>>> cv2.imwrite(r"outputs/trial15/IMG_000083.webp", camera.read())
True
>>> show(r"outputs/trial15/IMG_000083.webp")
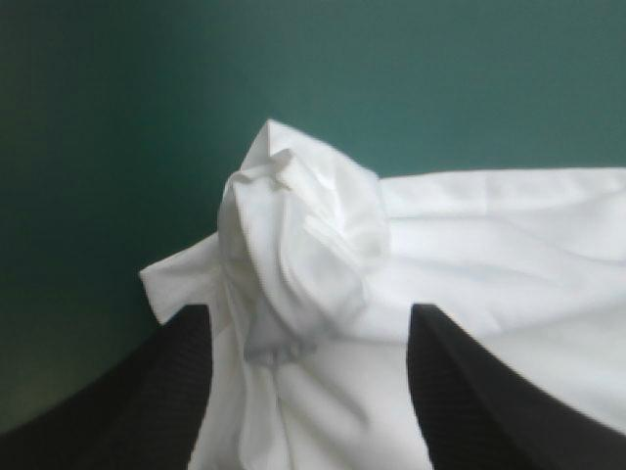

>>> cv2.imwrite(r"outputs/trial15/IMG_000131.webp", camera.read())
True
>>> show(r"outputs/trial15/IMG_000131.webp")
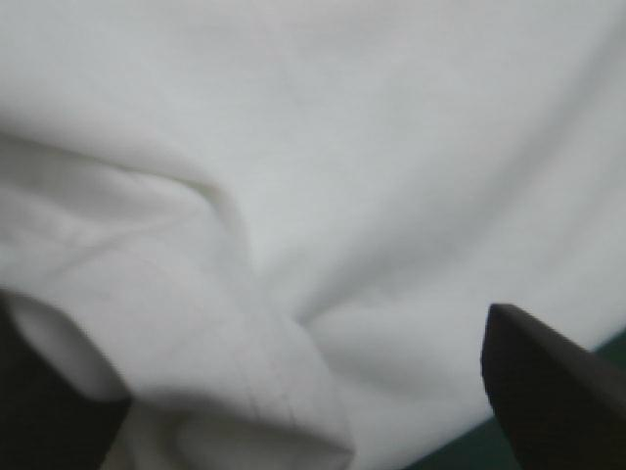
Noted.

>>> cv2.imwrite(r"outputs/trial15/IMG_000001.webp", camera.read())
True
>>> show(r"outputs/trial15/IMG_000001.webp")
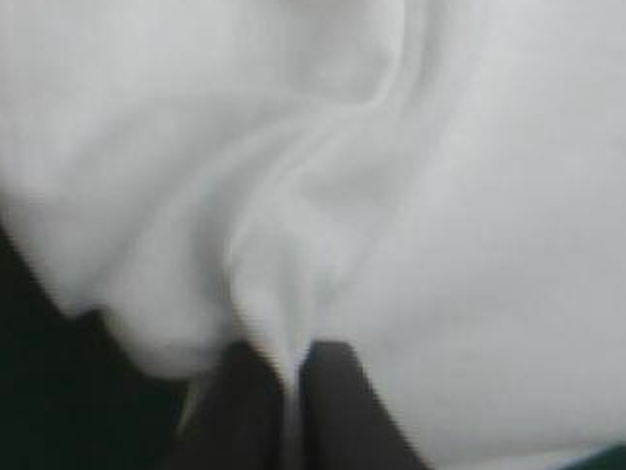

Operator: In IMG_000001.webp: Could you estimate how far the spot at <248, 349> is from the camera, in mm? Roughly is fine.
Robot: The camera depth at the spot at <248, 349> is 114 mm.
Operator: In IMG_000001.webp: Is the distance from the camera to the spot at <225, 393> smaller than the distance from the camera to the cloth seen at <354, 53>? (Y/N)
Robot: Y.
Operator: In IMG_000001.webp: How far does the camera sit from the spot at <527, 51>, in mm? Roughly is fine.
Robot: As far as I can tell, the spot at <527, 51> is 158 mm from the camera.
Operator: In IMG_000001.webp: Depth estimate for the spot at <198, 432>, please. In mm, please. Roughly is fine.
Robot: The spot at <198, 432> lies at roughly 94 mm from the camera.
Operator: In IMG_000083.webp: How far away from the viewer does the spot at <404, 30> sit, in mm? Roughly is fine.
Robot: The spot at <404, 30> has a depth from the camera of 265 mm.
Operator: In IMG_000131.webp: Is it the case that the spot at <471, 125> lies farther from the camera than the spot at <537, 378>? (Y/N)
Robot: Y.
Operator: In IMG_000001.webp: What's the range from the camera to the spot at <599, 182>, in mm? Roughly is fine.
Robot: Along the camera's viewing axis, the spot at <599, 182> is 164 mm out.
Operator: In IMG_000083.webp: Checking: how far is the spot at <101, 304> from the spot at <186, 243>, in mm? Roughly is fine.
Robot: A string stretched from the spot at <101, 304> to the spot at <186, 243> would measure 49 mm.
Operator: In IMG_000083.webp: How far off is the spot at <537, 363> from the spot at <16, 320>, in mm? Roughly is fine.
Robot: Going straight from the spot at <16, 320> to the spot at <537, 363> covers 255 mm.
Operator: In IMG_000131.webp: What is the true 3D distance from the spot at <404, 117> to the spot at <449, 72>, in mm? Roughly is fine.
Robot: A string stretched from the spot at <404, 117> to the spot at <449, 72> would measure 28 mm.
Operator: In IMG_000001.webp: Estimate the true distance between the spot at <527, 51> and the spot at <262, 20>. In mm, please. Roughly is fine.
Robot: The straight-line distance between the spot at <527, 51> and the spot at <262, 20> is 45 mm.
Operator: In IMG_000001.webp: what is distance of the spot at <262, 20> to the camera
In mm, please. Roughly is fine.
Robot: The z-distance from the camera to the spot at <262, 20> is 146 mm.
